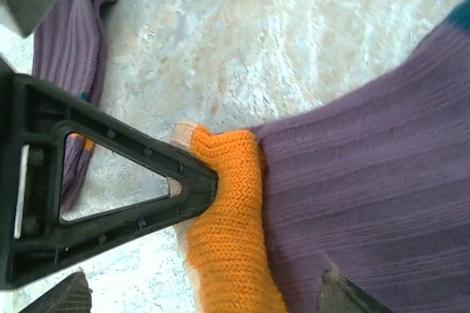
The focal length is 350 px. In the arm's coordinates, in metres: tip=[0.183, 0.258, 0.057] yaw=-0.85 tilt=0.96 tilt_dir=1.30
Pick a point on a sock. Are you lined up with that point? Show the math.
Sock: at (71, 48)
Spot straight below the gripper: (261, 287)
Offset right in the image ~ -0.151 m
Offset up in the image ~ 0.165 m
Image right, in the arm's axes = (cos(yaw), sin(yaw)) = (cos(-0.85), sin(-0.85)) = (0.660, -0.751)
Image up, in the arm's axes = (-sin(yaw), cos(yaw)) = (0.751, 0.660)
Move = offset right * image right + offset up * image up = -0.151 * (0.660, -0.751) + 0.165 * (0.751, 0.660) = (0.024, 0.222) m
Goal = tip + move = (0.183, 0.258) + (0.024, 0.222) = (0.207, 0.480) m
Distance to move = sqrt(0.024**2 + 0.222**2) = 0.223 m
Lined up (within 0.02 m)? 0.223 >= 0.02, so no
